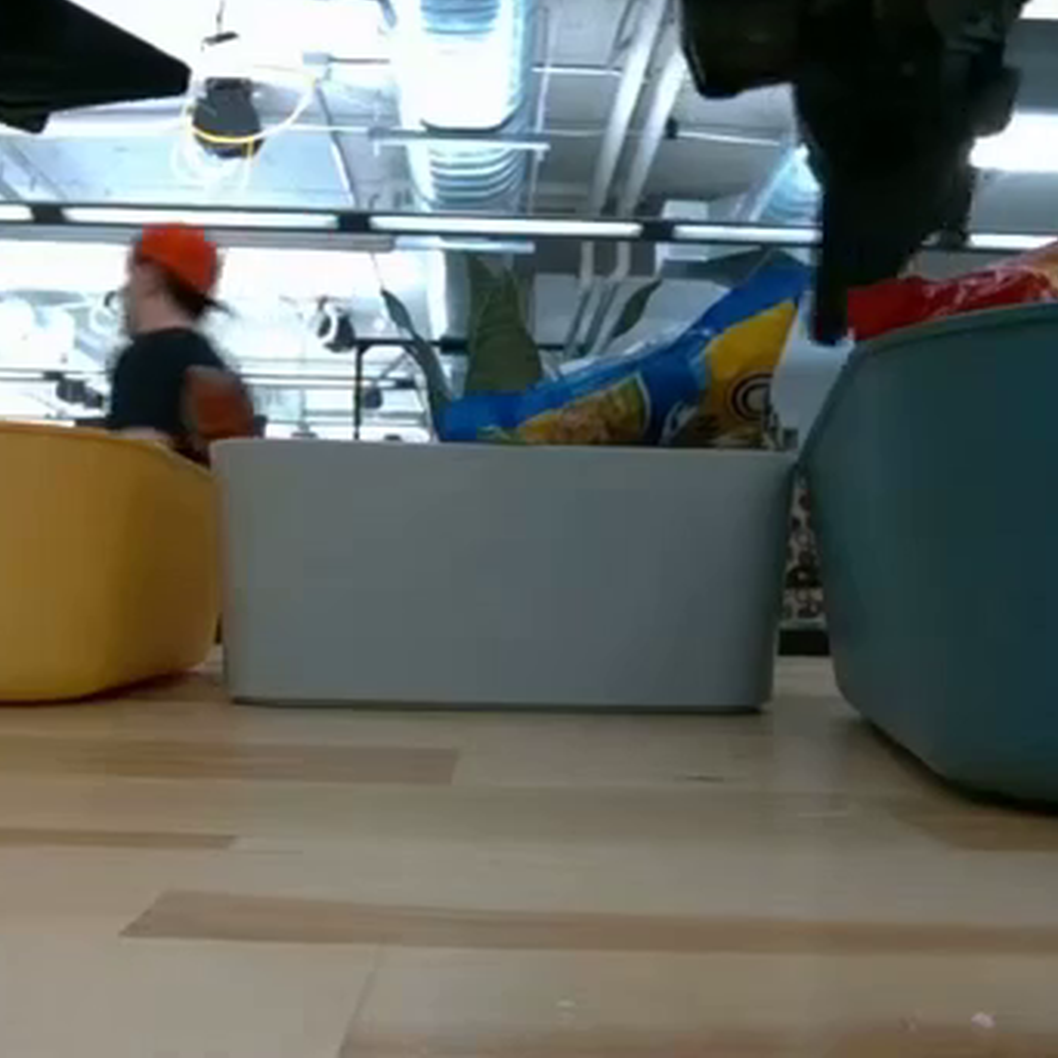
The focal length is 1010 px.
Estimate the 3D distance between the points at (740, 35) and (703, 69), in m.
0.023
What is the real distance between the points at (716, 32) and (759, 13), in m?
0.017
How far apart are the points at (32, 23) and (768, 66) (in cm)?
26.6
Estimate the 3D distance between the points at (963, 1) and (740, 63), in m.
0.080
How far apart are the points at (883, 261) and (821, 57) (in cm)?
9.3
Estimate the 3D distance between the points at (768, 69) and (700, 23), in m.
0.044
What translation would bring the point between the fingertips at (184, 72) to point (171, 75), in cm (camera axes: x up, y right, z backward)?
-0.3, -0.3, 0.5
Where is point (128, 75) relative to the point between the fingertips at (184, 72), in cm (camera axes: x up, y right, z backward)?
-0.6, -1.7, 1.1
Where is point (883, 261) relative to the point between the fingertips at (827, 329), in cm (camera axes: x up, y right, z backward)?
1.9, 1.3, 1.5
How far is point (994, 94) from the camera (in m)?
0.341
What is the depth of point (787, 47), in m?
0.358
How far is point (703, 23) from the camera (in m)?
0.341
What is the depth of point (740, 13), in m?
0.336
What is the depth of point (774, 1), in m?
0.333
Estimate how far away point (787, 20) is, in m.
0.342
